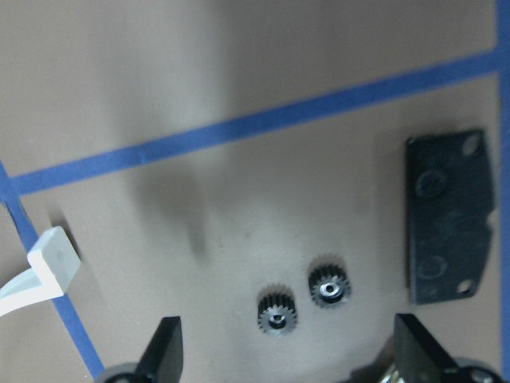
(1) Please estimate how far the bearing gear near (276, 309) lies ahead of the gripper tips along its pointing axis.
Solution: Approx. 4.2 cm.
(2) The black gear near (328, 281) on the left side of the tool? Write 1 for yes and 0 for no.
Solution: 0
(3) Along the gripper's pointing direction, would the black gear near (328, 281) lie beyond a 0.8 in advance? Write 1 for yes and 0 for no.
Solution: 1
